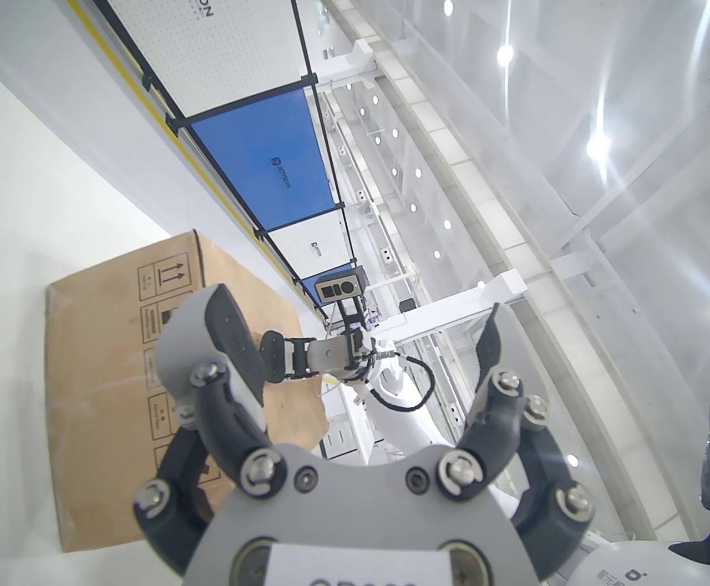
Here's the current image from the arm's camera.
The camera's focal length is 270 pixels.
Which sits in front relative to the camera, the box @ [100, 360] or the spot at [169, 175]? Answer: Closer: the box @ [100, 360]
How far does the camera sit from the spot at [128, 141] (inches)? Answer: It's 56.2 in away.
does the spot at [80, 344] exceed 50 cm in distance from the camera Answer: No.
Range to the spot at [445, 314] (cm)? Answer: It's roughly 500.3 cm from the lens.
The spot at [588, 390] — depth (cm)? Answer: That's 394.5 cm.
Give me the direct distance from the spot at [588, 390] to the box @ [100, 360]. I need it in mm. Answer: ~5498 mm
